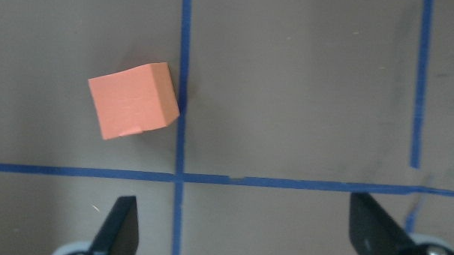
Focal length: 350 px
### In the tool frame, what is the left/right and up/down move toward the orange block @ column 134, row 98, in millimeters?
left by 87; up by 21

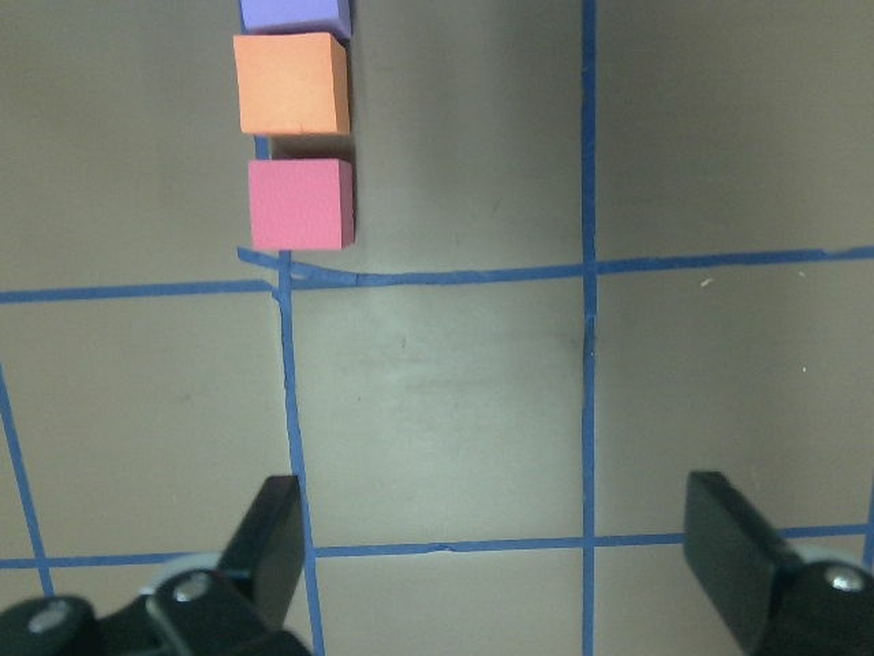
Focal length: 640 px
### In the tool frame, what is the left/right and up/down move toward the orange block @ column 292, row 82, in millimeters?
left by 115; up by 138

